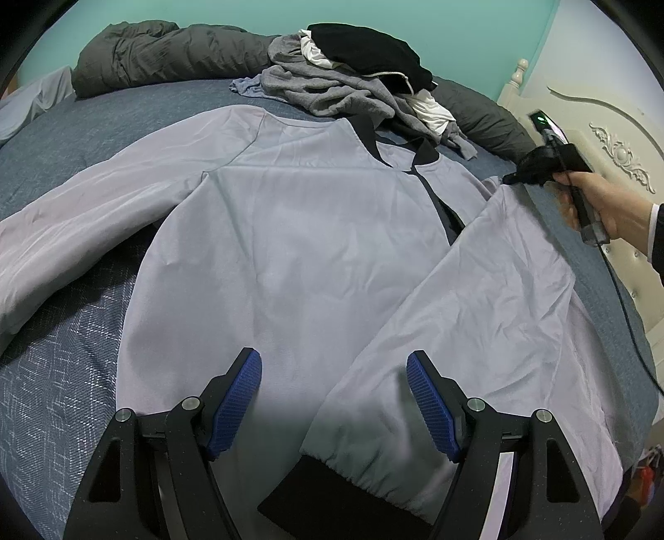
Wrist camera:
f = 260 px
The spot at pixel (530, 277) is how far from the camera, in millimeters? 225 mm.
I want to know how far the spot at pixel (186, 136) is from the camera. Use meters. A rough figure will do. 0.19 m.
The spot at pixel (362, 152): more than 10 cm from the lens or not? Yes.
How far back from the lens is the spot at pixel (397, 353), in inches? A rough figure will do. 5 in.
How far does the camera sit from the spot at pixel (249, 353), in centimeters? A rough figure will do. 10 cm.
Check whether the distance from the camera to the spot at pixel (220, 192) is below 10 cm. No.
